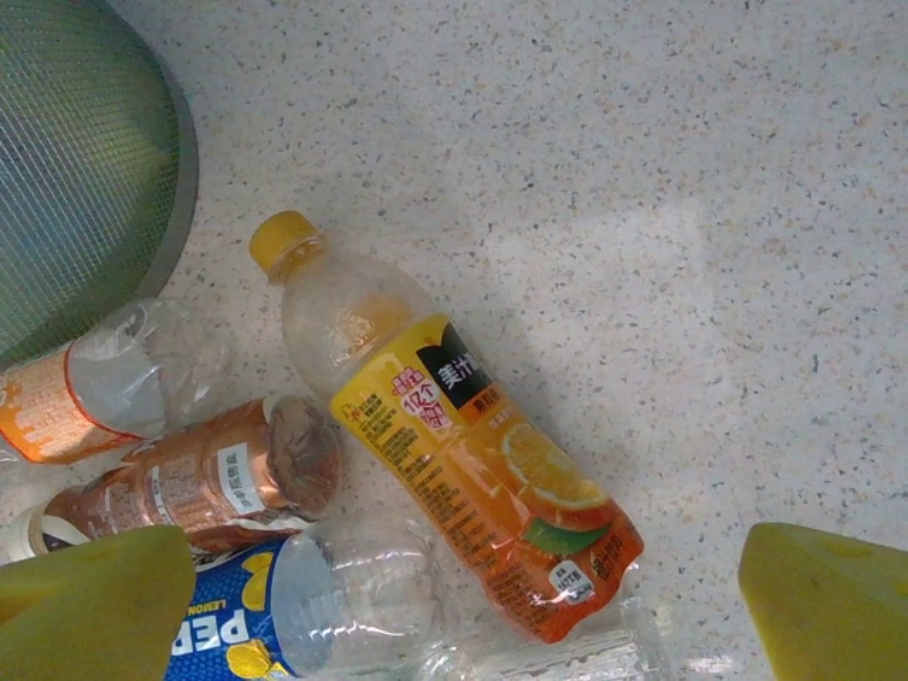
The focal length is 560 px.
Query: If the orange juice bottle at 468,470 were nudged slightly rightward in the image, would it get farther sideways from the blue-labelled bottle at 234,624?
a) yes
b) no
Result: a)
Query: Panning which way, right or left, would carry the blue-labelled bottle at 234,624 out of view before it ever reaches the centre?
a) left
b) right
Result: b)
